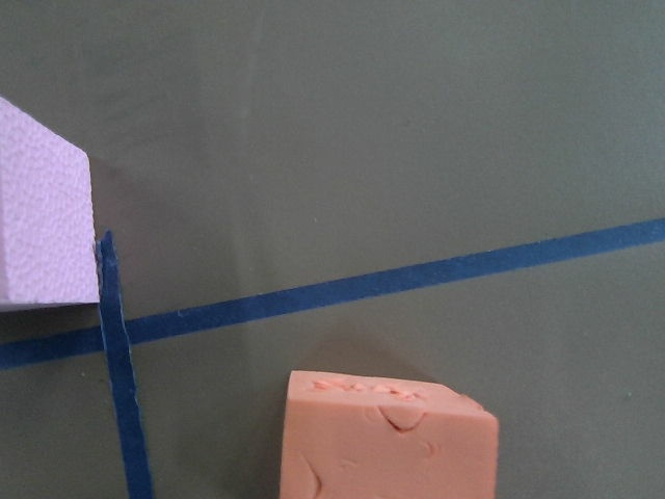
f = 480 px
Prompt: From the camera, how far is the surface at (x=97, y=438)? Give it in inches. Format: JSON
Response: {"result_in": 7.3}

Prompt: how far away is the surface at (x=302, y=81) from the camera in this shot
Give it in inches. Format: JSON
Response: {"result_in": 8.1}

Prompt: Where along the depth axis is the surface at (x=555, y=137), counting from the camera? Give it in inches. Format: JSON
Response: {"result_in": 8.3}

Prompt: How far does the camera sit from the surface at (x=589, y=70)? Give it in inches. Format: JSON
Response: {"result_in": 8.4}

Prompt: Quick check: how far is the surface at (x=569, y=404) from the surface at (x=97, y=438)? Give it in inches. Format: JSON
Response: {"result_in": 7.5}

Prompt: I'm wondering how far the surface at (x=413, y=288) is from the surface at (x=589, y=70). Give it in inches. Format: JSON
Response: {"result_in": 5.0}

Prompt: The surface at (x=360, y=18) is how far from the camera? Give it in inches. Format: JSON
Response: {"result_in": 8.3}

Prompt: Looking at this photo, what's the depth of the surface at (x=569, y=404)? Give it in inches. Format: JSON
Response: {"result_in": 7.9}

